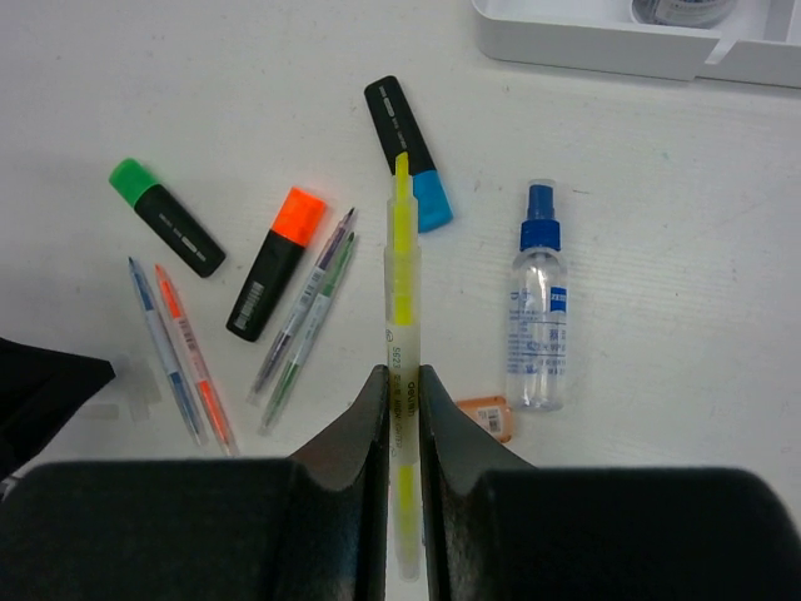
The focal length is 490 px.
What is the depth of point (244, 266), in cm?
33.8
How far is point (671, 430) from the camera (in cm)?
27.5
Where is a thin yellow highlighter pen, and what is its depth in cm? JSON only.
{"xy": [402, 253], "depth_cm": 12.6}
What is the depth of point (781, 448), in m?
0.263
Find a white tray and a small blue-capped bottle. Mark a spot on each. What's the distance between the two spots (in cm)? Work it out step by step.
White tray: at (580, 34), depth ≈ 27.0 cm
Small blue-capped bottle: at (538, 291), depth ≈ 27.0 cm
Offset in the image plane ≈ 14.4 cm
Depth offset = 27.0 - 27.0 = 0.0 cm
Straight-line distance = sqrt(offset in the image plane^2 + depth offset^2) = sqrt(14.4^2 + 0.0^2) = 14.4 cm
